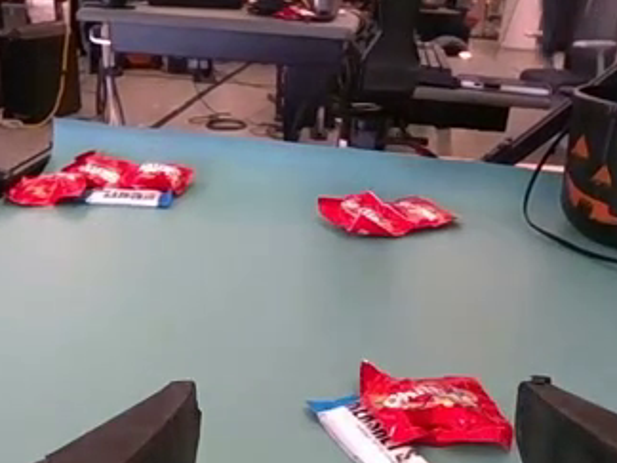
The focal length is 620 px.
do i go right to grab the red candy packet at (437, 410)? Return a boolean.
True
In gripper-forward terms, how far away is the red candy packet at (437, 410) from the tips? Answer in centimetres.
Around 20.3 cm to go.
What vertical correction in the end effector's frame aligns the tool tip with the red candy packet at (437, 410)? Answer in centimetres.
Go 11.8 cm down.
